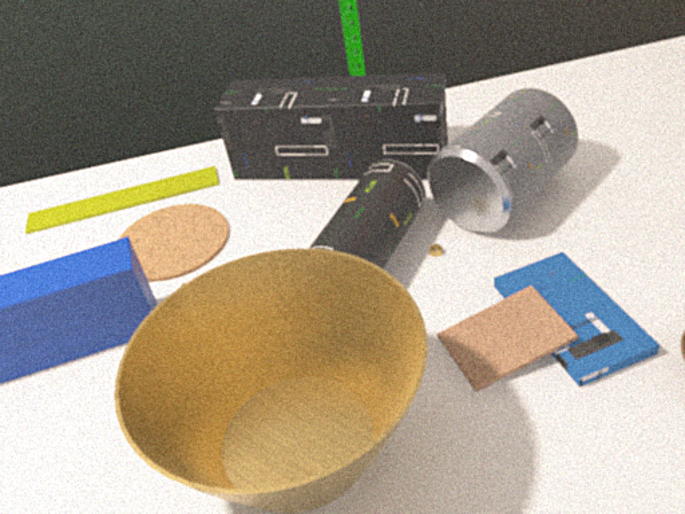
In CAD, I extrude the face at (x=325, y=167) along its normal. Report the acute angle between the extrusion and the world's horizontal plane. 0 deg.
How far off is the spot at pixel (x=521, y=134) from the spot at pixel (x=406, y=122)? 100 millimetres.
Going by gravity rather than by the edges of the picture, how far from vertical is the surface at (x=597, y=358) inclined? 90 deg.
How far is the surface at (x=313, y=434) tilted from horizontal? 0 deg.
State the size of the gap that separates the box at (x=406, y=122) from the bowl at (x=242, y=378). 191 millimetres.
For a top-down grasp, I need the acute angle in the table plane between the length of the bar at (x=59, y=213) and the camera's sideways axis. 14 deg.
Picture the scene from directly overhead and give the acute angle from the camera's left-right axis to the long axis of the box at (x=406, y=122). 11 deg.
